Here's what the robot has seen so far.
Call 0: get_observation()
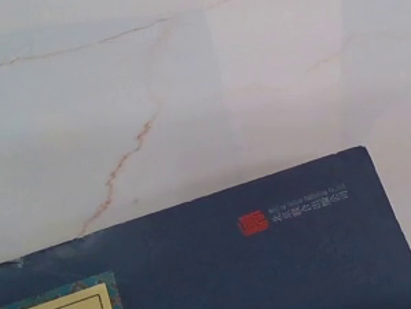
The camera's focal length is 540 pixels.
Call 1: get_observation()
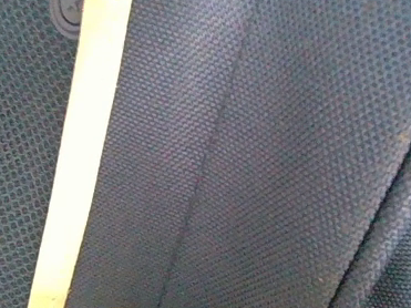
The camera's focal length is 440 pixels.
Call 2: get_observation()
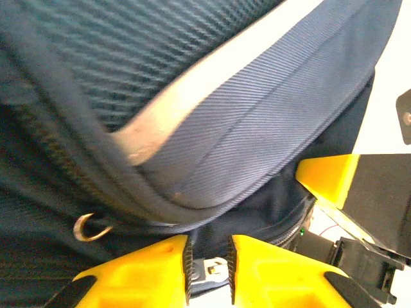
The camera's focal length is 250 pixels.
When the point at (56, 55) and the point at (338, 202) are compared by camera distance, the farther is the point at (338, 202).
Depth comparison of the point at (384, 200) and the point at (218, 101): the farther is the point at (384, 200).
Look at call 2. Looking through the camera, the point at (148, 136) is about 6.2 cm away.
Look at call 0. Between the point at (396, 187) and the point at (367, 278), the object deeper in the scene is the point at (396, 187).
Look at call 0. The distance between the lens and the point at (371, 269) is 12.8 cm.
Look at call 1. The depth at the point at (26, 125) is 11.5 cm.
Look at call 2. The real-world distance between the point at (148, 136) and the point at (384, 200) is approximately 14.4 cm.
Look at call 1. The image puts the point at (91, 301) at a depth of 11.1 cm.
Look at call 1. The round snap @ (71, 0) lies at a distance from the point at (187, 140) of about 4.1 cm.
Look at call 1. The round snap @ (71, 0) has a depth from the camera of 9.8 cm.
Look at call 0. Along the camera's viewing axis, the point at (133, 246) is 14.7 cm out.
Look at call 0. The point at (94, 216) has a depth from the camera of 20.3 cm.
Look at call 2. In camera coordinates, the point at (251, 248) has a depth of 7.8 cm.
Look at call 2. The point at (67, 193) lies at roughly 6.5 cm from the camera.
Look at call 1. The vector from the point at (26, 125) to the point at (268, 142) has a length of 6.9 cm.
